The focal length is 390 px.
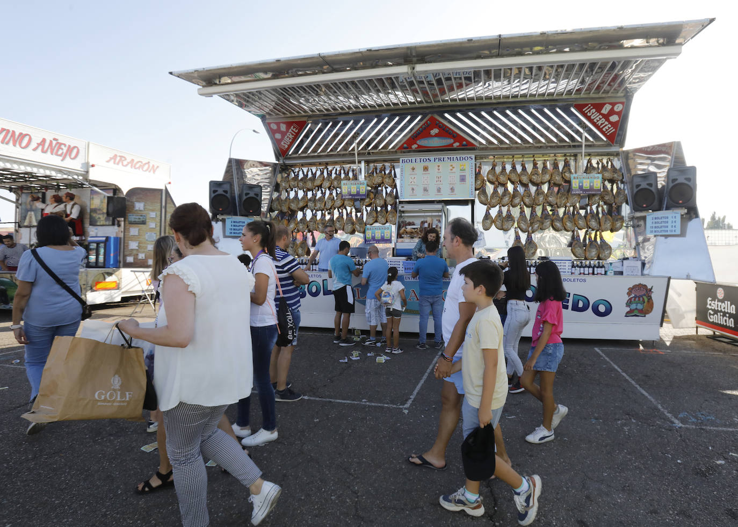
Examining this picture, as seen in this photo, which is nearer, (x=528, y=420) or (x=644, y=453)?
(x=644, y=453)

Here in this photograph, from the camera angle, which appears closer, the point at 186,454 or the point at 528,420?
the point at 186,454

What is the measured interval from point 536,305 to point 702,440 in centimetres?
350

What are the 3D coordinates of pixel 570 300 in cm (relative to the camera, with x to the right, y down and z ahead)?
(355, 64, 690)

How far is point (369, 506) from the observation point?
2453mm

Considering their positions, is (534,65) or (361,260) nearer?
(534,65)

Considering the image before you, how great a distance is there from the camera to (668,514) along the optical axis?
2.38 metres

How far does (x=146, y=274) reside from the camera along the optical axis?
11.4 m

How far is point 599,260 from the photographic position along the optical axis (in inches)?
303

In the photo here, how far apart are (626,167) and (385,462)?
24.5ft

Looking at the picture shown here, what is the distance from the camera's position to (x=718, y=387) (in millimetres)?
4660

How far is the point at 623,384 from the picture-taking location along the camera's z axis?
4754 mm

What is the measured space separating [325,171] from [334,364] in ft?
17.1

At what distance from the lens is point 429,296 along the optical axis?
20.9 ft

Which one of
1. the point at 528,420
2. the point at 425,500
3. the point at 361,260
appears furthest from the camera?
the point at 361,260

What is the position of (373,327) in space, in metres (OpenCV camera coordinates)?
(0.07, 1.13, 6.93)

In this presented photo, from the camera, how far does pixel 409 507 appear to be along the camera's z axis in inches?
96.3

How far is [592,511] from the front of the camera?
2404 millimetres

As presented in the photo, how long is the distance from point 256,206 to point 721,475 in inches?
325

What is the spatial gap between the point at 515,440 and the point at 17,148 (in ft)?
38.5

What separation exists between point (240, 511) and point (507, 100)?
7.59 m

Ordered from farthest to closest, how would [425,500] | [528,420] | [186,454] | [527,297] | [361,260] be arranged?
[361,260] > [527,297] > [528,420] > [425,500] > [186,454]

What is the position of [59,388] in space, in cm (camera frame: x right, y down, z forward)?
(-160, 65, 203)
